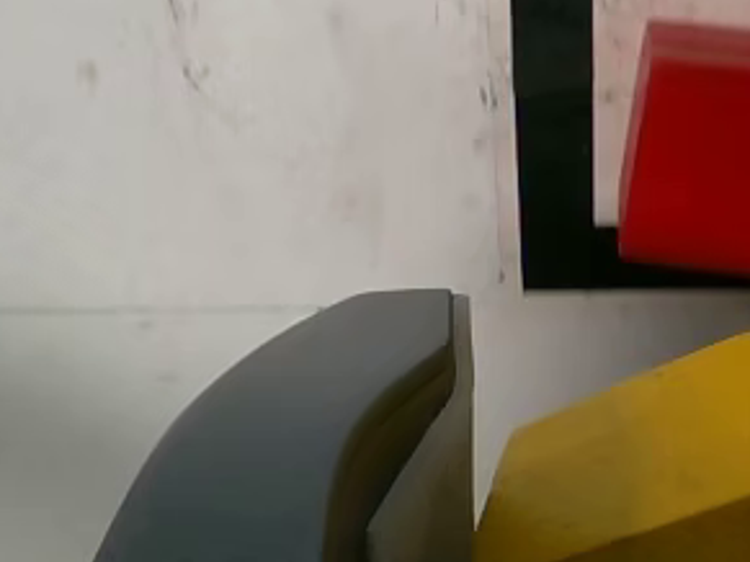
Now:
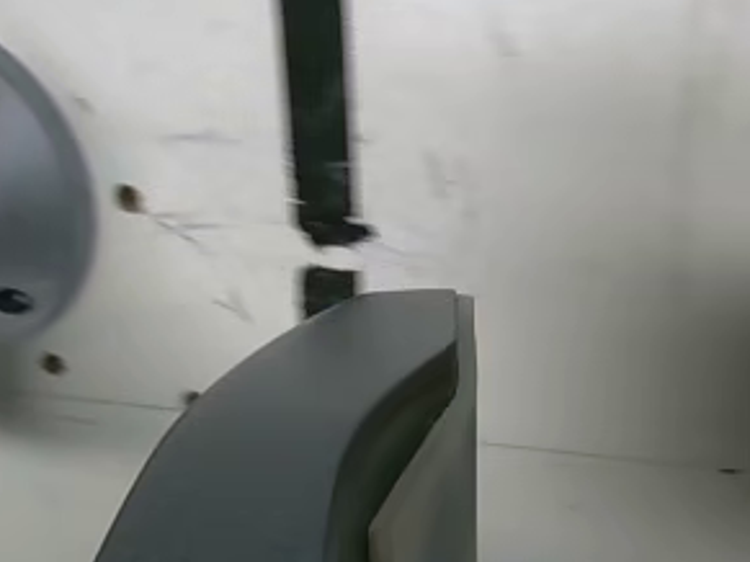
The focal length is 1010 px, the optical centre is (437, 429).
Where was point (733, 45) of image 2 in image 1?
out of view
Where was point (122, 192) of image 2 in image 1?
out of view
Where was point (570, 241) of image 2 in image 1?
[62, 41]
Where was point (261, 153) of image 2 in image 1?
out of view
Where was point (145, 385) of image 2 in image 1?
out of view
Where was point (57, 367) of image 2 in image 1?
out of view
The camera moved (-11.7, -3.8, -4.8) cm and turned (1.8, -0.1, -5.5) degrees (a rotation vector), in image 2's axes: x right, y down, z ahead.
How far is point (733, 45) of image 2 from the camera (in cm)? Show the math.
Same point in image 1: out of view, so can't triangulate
Estimated depth ≈ 25.3 cm
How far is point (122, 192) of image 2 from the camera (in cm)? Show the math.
Same point in image 1: out of view, so can't triangulate
Estimated depth ≈ 30.5 cm
